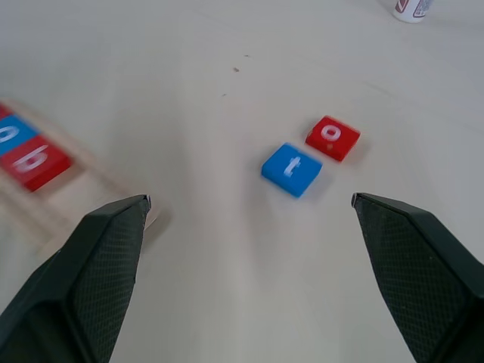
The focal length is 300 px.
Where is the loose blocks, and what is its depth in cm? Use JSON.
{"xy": [291, 169], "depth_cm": 21.5}
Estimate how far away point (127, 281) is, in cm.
8.2
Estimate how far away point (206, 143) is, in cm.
24.0
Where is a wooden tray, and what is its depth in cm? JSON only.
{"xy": [76, 189], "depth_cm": 20.7}
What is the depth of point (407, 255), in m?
0.072
